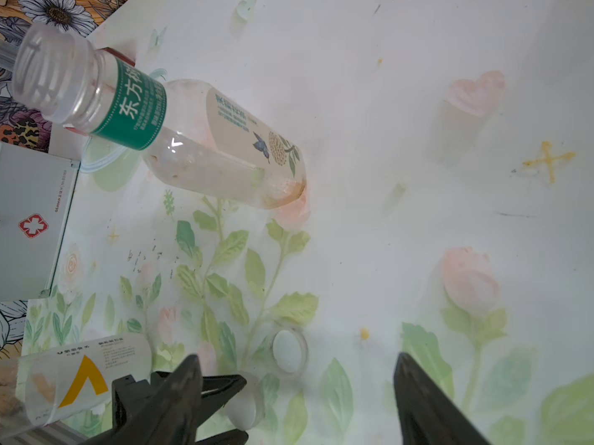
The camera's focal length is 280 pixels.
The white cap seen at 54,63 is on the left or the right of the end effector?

left

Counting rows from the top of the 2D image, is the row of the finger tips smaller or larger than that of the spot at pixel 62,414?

smaller

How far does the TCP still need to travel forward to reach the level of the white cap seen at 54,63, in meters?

0.068

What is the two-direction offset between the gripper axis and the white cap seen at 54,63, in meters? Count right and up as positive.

(-0.104, 0.085)

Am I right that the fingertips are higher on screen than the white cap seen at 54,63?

no

